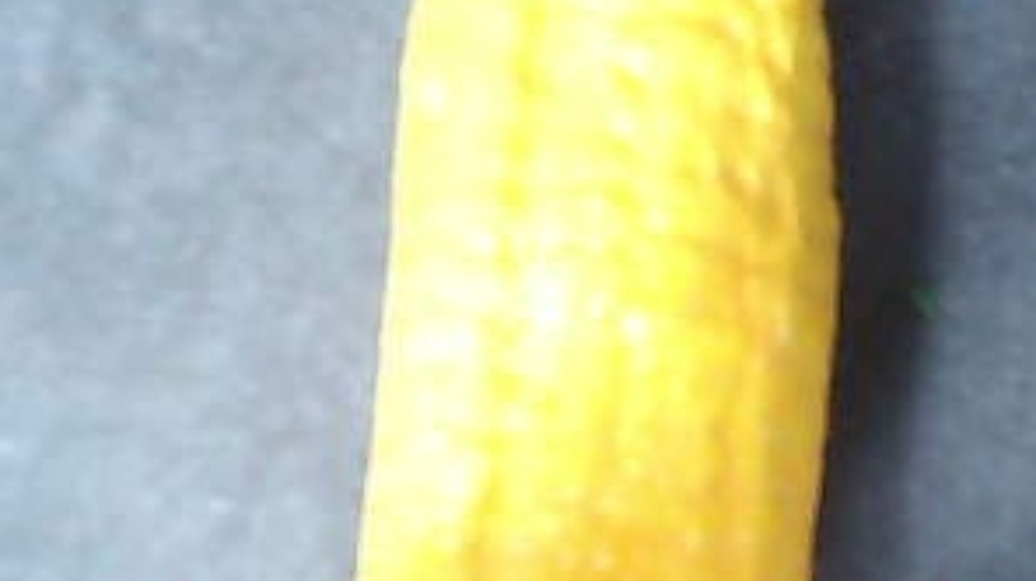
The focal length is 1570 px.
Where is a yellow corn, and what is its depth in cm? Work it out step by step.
Position in the image: (610, 243)
Opposite edges: (365, 518), (808, 550)
Apparent size = sqrt((808 - 365)**2 + (550 - 518)**2) = 444 px
Actual size ~ 3.4 cm
Depth = focal length * actual size / apparent size = 1570 * 3.4 / 444 = 12.0 cm
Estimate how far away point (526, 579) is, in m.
0.113
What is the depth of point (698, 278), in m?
0.113
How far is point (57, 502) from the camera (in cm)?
15.9
